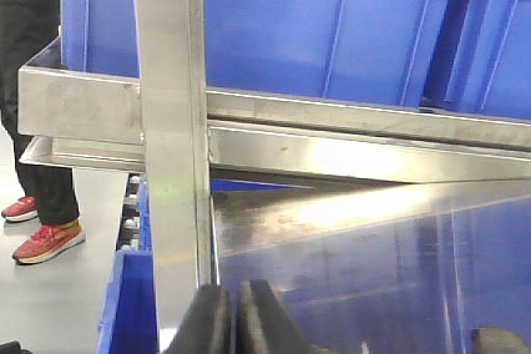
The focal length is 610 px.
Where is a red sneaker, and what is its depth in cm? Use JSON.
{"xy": [50, 241], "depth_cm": 207.5}
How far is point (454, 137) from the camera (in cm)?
69.9
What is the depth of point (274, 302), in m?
0.111
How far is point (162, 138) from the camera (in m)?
0.604
